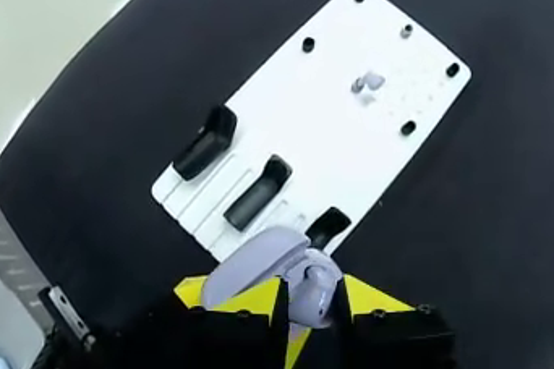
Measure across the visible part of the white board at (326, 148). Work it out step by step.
Physical size ≈ 15.8 cm
Edges: (250, 79), (379, 196)
Size in pixels = √((379 - 250)² + (196 - 79)²) = 174 px
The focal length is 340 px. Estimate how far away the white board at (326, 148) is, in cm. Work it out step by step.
Depth = focal length · physical size / size in pixels = 340 · 15.8 / 174 = 30.9 cm
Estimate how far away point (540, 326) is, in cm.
28.9
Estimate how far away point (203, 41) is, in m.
0.32
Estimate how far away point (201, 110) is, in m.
0.30
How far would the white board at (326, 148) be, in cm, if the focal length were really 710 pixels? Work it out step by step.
Depth = focal length · physical size / size in pixels = 710 · 15.8 / 174 = 64.5 cm
